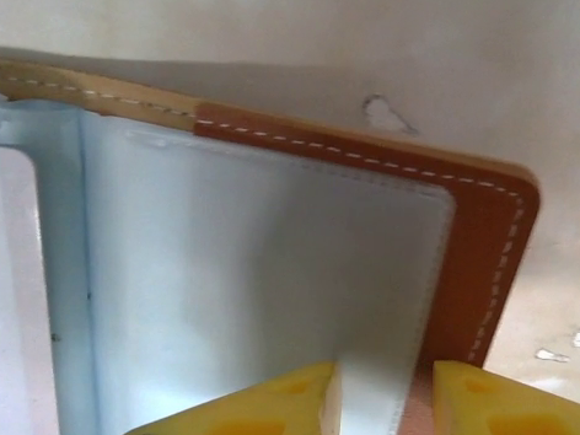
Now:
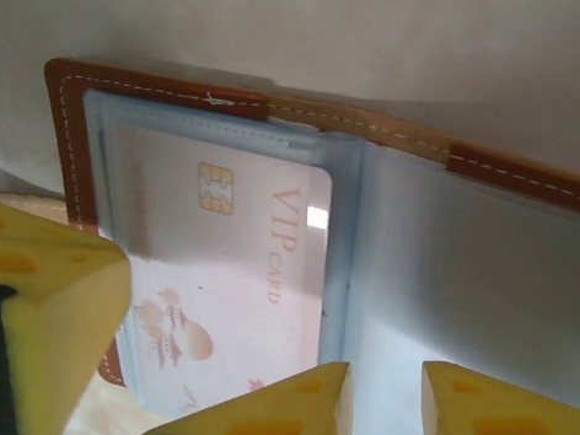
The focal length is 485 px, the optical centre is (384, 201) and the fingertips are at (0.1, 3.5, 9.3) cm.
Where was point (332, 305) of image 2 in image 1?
[65, 327]
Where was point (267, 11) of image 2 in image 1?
out of view
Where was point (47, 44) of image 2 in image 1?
out of view
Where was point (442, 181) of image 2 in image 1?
[191, 149]
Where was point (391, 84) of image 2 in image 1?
[108, 36]
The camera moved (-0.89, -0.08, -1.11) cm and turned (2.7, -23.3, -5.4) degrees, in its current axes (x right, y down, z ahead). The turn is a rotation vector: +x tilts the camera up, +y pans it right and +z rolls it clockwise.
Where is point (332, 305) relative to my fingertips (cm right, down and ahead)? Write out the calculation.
In image 1: (65, 327)
Lens distortion: small
Corrected for the turn = (65, 327) rotated by (-2.7, 23.3, 5.4) degrees = (287, 312)
Disparity in x = 287 - 332 = -45 px
Pixels from centre = 287 - 384 = -97 px
Depth = (focal length * move right - pixels from centre * move ahead) / disparity = (485 * (-0.89) - (-97) * (-1.11)) / (-45) = (-431.65 - 107.67) / (-45) = -539.32 / (-45) = 12.0 cm
Right of the camera = (x - centre x) * depth / focal length = (332 - 384) * 12.0 / 485 = -1.3 cm
Down from the camera = (y - centre y) * depth / focal length = (305 - 201) * 12.0 / 485 = 2.6 cm
Offset = (right, down, depth) - fingertips = (-1.3, 2.6, 12.0) - (0.1, 3.5, 9.3) = (-1.4, -0.9, 2.7) cm
Would closing now pinch that exact spot? no
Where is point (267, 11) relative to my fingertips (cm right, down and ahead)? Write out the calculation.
In image 1: out of view, so can't triangulate
Depth ≈ 10.3 cm
Right of the camera = (x - centre x) * depth / focal length = (267 - 384) * 10.3 / 485 = -2.5 cm
Down from the camera = (y - centre y) * depth / focal length = (11 - 201) * 10.3 / 485 = -4.0 cm
Offset = (right, down, depth) - fingertips = (-2.5, -4.0, 10.3) - (0.1, 3.5, 9.3) = (-2.6, -7.5, 1.0) cm
Would closing now pinch that exact spot? no
